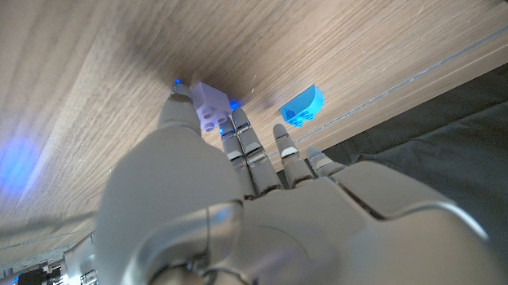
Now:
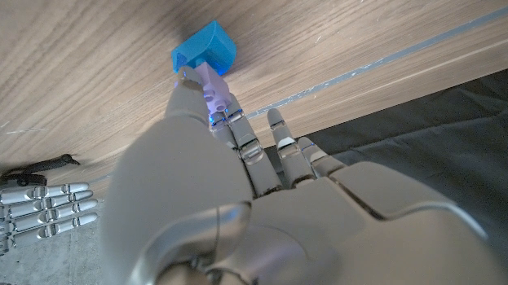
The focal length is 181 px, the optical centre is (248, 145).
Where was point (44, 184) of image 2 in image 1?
hidden
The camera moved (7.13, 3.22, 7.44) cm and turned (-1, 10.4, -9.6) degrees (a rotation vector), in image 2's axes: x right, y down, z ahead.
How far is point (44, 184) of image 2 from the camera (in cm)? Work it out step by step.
Match in image 1: hidden, so can't triangulate
Estimated depth ≈ 38.5 cm
